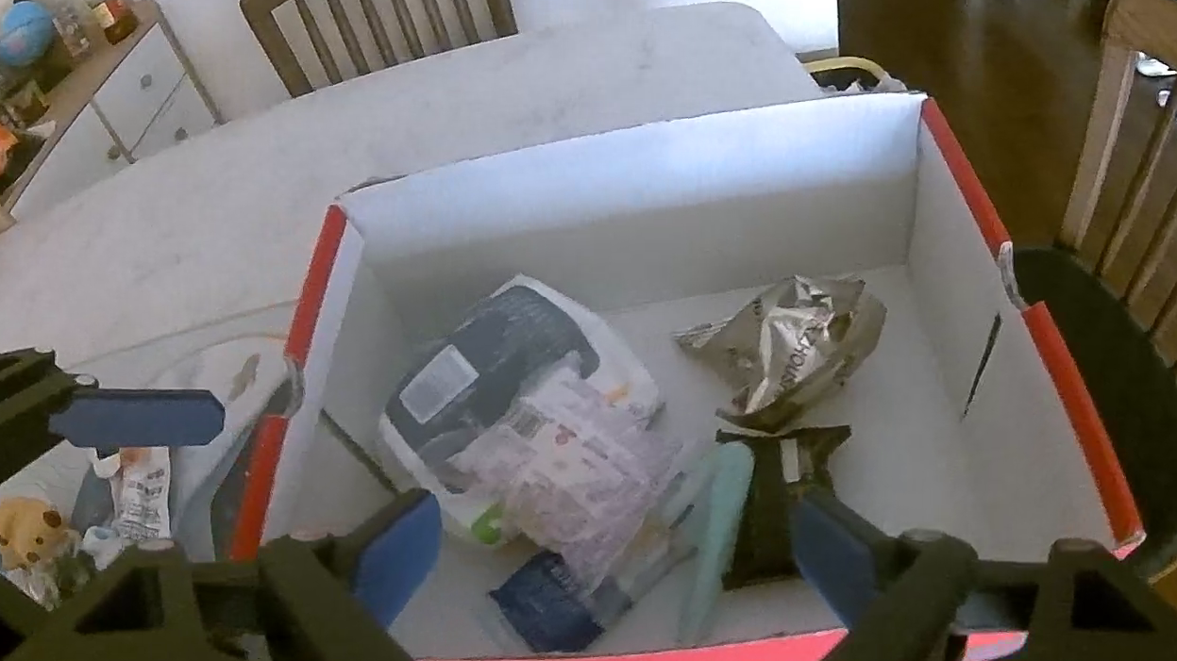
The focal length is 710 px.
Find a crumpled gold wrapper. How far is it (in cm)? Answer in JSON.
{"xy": [787, 345], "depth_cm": 28.5}
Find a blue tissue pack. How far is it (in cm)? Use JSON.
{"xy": [551, 600], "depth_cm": 26.6}
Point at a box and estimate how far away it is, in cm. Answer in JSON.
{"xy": [635, 181], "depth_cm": 30.9}
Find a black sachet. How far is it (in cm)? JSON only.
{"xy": [787, 468], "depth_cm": 26.5}
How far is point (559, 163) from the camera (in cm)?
30.1
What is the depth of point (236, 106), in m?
1.263
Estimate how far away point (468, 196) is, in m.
0.311
